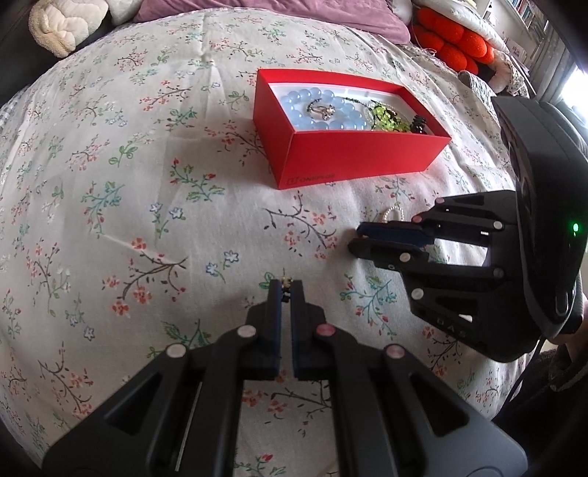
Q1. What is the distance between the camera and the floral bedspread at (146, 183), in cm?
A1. 14.6 centimetres.

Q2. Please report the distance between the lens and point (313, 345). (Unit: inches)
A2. 2.9 inches.

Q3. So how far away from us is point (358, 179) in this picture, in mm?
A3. 187 millimetres.

